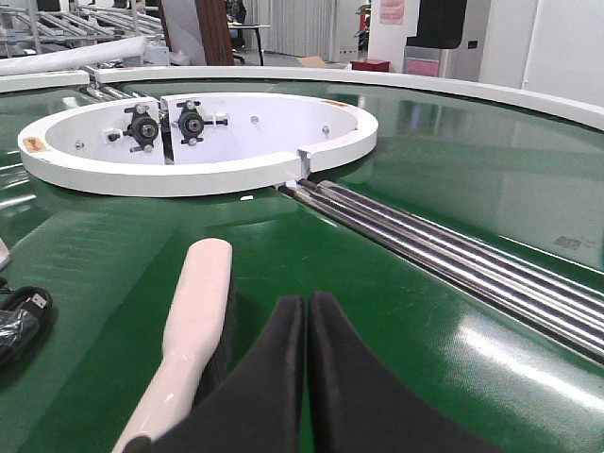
Distance from the claw tips to the broom at (193, 321) is estimated at 0.197 metres.
